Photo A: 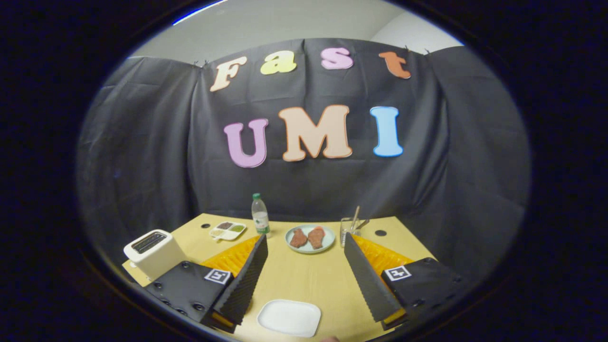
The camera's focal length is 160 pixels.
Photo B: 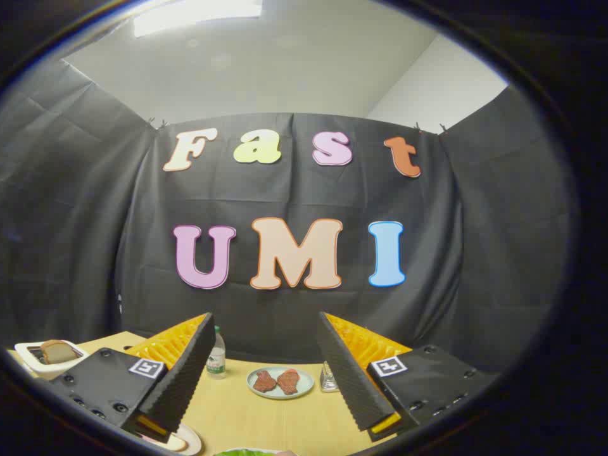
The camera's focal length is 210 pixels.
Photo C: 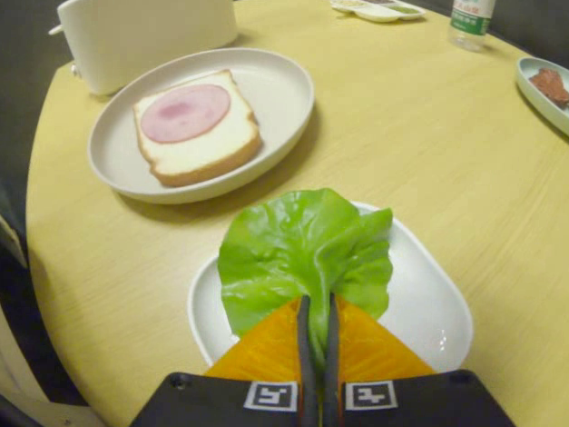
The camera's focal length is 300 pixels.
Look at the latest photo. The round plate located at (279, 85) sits 0.27 m from the camera.
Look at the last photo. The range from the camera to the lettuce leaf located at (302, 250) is 0.16 m.
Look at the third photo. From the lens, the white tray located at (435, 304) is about 0.16 m away.
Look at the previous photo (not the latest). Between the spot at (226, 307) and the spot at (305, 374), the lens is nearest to the spot at (305, 374).
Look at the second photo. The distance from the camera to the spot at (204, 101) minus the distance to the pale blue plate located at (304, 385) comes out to 1.34 m.
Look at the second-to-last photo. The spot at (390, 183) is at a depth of 0.89 m.
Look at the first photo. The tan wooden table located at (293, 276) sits 0.39 m from the camera.
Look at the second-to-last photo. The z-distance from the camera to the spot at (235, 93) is 1.79 m.
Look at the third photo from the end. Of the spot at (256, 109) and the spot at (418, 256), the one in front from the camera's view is the spot at (418, 256).
